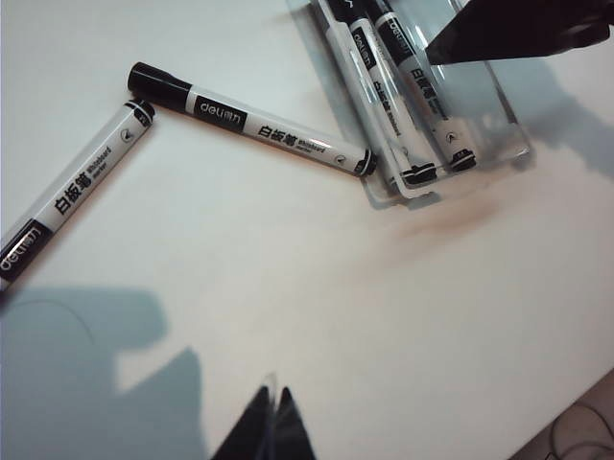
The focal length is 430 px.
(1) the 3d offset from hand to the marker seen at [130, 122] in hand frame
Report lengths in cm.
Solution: 8.6 cm to the left; 2.0 cm up; 15.6 cm forward.
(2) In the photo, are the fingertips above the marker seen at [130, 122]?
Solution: No.
